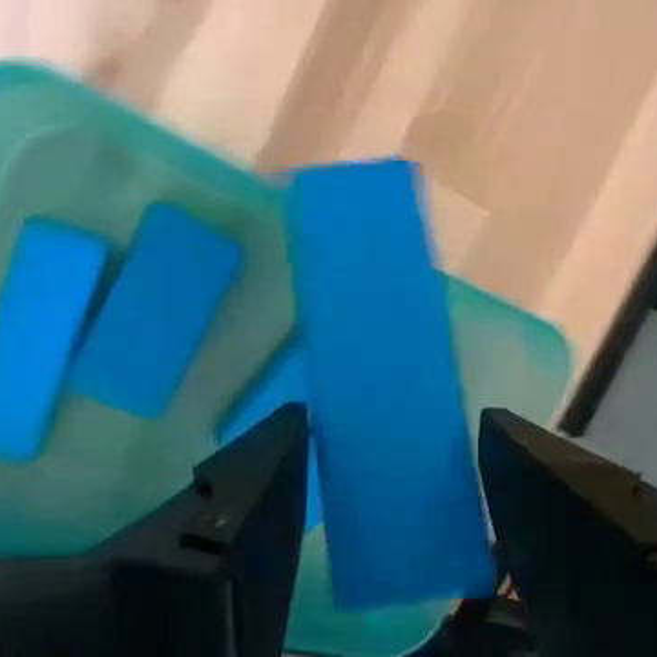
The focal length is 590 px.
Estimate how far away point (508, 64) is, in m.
0.225
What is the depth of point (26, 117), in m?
0.176
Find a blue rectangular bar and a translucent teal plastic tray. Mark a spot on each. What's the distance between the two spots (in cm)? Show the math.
Blue rectangular bar: pixel (179, 271), depth ≈ 17.8 cm
Translucent teal plastic tray: pixel (30, 148), depth ≈ 17.8 cm
Gap across the image ≈ 5.9 cm
Depth gap = 17.8 - 17.8 = 0.0 cm
Distance = √(gap across the image² + depth gap²) = √(5.9² + 0.0²) = 5.9 cm
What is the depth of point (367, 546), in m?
0.095
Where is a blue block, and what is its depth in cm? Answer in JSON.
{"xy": [59, 254], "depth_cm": 17.4}
